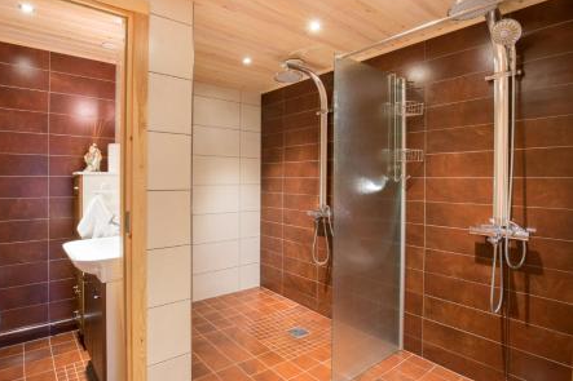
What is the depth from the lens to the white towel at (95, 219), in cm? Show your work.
Edge pixels: (97, 195), (97, 238)
Real span across the line of sight ≈ 32.5 cm
Span in pixels = 238 - 195 = 43 px
Focal length ≈ 310 px
Depth = focal length × real span / span in pixels = 310 × 32.5 / 43 = 234.3 cm
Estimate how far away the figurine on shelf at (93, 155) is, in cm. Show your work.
Edge pixels: (94, 142), (95, 171)
Real span across the line of sight ≈ 24.3 cm
Span in pixels = √((95 - 94)² + (171 - 142)²) = 29 px
Depth = focal length × real span / span in pixels = 310 × 24.3 / 29 = 259.8 cm
